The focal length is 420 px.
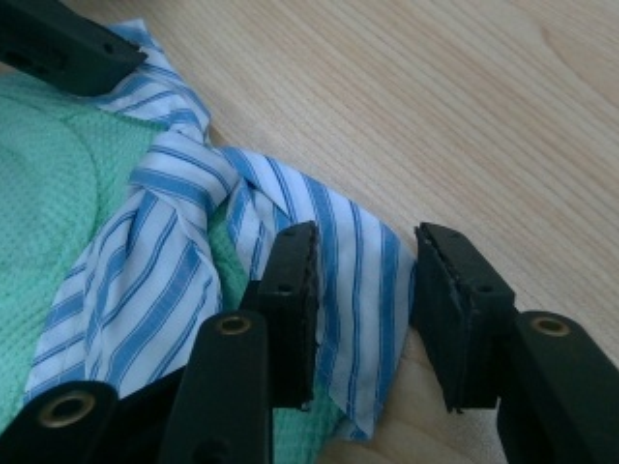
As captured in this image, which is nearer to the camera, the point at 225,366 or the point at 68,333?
the point at 225,366

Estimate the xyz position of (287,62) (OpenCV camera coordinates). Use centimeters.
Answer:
(-0.7, -5.4, 13.4)

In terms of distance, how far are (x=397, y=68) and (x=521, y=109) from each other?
1.53 inches

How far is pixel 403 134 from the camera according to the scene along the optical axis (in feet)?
0.40

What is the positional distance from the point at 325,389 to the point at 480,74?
10.1 cm

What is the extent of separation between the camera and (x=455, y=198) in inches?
4.52

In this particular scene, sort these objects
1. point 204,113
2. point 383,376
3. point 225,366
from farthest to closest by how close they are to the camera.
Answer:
point 204,113 → point 383,376 → point 225,366

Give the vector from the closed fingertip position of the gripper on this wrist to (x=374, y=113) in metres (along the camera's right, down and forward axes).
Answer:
(0.005, -0.042, 0.014)

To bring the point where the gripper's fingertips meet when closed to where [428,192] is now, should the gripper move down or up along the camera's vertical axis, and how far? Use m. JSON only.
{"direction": "up", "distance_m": 0.018}

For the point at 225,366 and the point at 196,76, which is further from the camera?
the point at 196,76

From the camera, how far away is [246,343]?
0.204ft

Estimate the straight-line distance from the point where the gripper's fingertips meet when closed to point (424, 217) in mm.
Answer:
20

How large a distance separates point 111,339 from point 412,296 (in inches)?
2.64

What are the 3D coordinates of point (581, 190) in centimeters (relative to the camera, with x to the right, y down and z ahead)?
(7.5, -1.1, 11.1)

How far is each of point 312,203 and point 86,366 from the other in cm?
6.6

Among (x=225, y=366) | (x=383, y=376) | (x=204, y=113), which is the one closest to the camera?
(x=225, y=366)

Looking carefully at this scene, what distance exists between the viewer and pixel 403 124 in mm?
123

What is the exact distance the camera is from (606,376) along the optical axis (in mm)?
54

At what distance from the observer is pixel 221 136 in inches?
5.10

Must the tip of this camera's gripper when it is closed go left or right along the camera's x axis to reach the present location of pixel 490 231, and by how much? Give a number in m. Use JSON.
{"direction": "right", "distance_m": 0.034}

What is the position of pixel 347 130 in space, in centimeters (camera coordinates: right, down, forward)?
(1.1, -3.0, 12.5)

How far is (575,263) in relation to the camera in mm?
106

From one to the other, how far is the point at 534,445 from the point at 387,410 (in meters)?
0.05

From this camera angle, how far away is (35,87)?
0.14 metres

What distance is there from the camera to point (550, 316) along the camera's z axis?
2.66 inches

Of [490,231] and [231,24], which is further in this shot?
[231,24]

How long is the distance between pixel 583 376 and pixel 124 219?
0.10 meters
